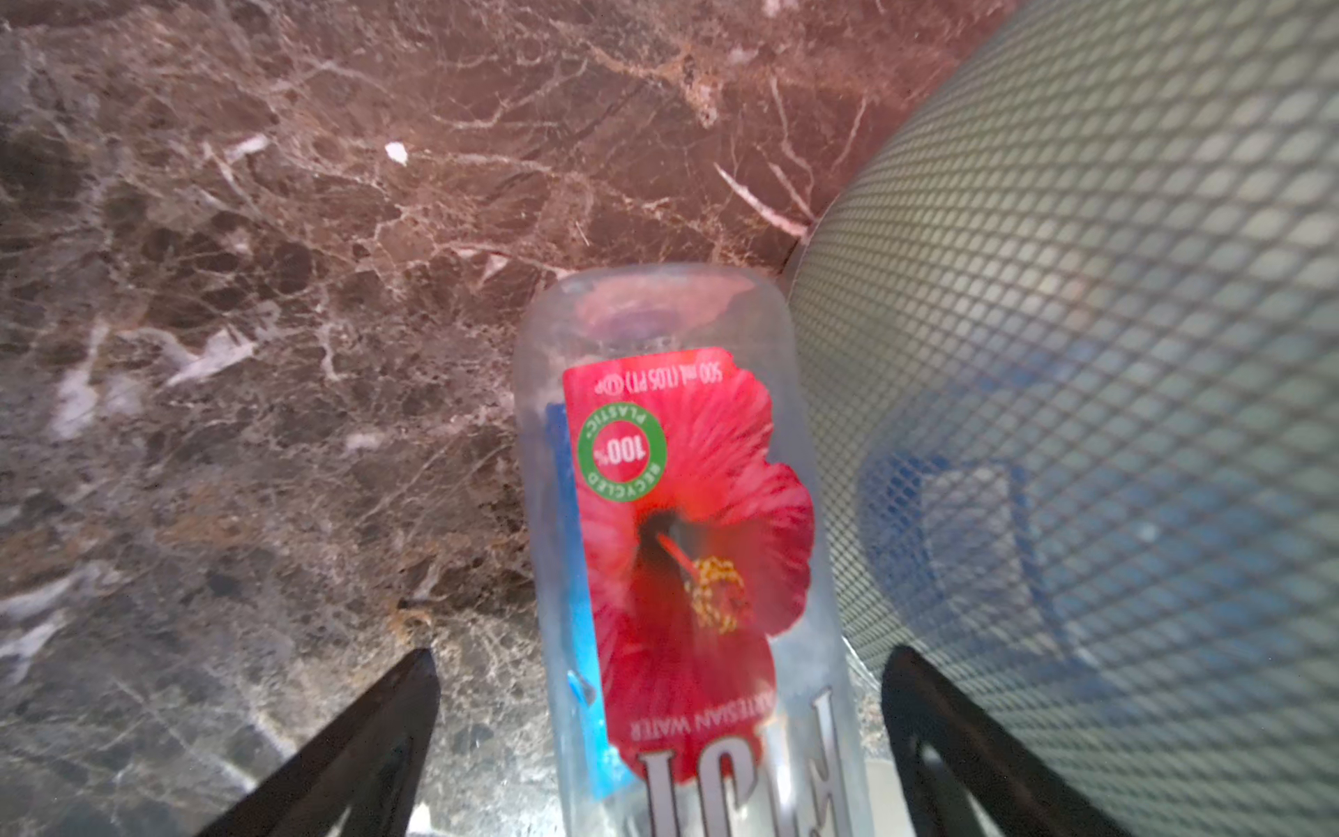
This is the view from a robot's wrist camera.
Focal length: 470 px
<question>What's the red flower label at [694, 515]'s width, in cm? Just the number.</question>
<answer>4.3</answer>
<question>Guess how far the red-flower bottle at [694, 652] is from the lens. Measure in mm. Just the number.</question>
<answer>81</answer>
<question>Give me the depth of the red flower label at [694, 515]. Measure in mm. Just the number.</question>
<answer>84</answer>
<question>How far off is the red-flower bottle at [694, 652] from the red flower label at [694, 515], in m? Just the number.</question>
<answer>0.022</answer>
